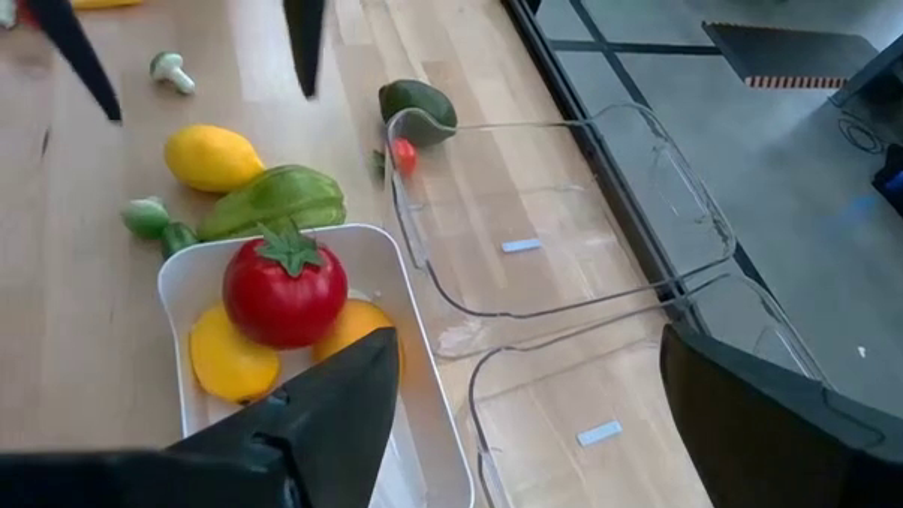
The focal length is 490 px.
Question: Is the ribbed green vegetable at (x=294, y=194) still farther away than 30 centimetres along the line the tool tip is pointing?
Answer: no

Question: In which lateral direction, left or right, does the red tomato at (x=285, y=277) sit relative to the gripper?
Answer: left

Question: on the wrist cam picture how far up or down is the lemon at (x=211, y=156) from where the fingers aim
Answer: 1.0 centimetres up

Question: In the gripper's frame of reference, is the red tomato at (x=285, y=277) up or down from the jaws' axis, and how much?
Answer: 4.0 centimetres down

